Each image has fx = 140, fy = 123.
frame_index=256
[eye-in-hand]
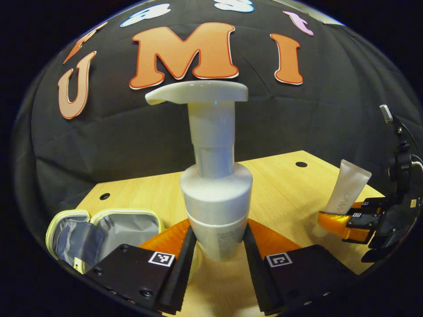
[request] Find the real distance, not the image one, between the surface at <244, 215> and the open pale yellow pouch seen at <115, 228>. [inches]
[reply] The surface at <244, 215> and the open pale yellow pouch seen at <115, 228> sit about 17.0 inches from each other.
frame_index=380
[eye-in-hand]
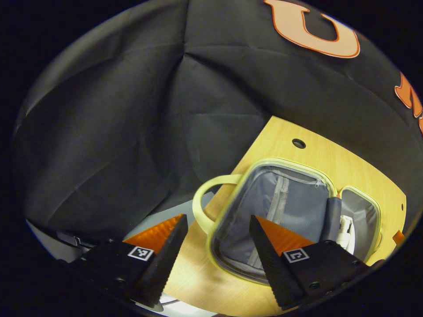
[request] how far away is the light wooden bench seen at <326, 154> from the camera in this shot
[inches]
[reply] From where the picture was taken, the light wooden bench seen at <326, 154> is about 16.1 inches away.
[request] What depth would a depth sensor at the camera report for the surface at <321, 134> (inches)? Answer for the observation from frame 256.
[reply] The estimated depth of the surface at <321, 134> from the camera is 25.2 inches.
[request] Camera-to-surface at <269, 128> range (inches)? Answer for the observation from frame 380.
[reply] The surface at <269, 128> has a depth from the camera of 20.1 inches.
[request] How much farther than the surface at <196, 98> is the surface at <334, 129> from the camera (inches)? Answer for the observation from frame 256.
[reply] The surface at <334, 129> is farther from the camera than the surface at <196, 98> by 22.8 inches.
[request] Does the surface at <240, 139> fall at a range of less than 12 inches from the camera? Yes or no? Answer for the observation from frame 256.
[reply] no
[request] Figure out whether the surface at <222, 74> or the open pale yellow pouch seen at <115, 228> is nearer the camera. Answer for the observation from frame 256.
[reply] For the open pale yellow pouch seen at <115, 228> versus the surface at <222, 74>, closer to the camera is the open pale yellow pouch seen at <115, 228>.
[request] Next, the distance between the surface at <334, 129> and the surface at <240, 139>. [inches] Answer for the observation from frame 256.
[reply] The vector from the surface at <334, 129> to the surface at <240, 139> has a length of 27.0 inches.
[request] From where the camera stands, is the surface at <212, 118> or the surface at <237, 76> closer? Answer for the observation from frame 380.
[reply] Comparing the surface at <212, 118> and the surface at <237, 76>, the smaller distance from the camera belongs to the surface at <237, 76>.
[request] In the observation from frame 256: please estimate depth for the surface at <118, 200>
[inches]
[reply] Relative to the camera, the surface at <118, 200> sits at a depth of 18.0 inches.
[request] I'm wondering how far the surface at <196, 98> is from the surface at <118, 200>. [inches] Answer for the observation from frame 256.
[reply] The surface at <118, 200> and the surface at <196, 98> are 23.1 inches apart.
